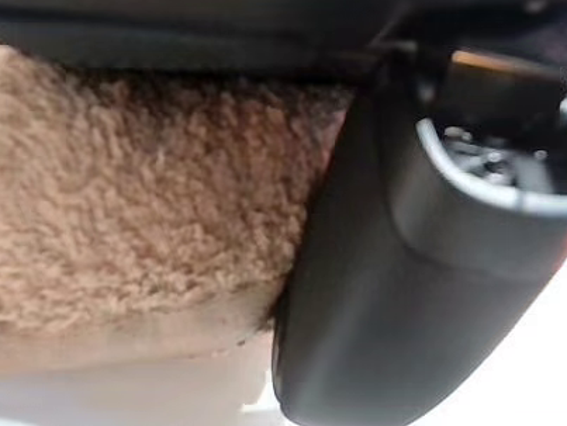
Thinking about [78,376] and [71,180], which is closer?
[71,180]

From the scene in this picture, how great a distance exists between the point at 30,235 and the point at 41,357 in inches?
0.94

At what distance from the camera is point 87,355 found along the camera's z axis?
0.277 ft

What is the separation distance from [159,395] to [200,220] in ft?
0.20

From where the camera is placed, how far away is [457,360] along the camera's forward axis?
7.8 centimetres

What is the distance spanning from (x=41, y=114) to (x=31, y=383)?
6.6cm

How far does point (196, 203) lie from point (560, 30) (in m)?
0.06

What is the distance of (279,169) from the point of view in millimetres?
76

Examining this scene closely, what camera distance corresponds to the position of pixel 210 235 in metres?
0.08

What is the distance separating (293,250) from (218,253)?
14mm

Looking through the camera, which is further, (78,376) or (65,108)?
(78,376)

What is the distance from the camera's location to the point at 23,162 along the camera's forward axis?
0.240 ft

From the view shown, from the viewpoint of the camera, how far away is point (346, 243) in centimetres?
7.0

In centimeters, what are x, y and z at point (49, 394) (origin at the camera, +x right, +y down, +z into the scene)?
(-5.5, 4.2, 9.9)

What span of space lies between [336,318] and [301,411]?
0.03 m

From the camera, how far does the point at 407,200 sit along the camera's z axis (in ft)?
0.20

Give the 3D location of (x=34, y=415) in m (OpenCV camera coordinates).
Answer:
(-0.056, 0.046, 0.096)

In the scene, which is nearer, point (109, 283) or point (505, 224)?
point (505, 224)

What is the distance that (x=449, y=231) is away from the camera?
0.195 feet

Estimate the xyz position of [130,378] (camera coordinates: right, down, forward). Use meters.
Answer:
(-0.039, 0.042, 0.109)

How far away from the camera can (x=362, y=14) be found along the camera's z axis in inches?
2.22
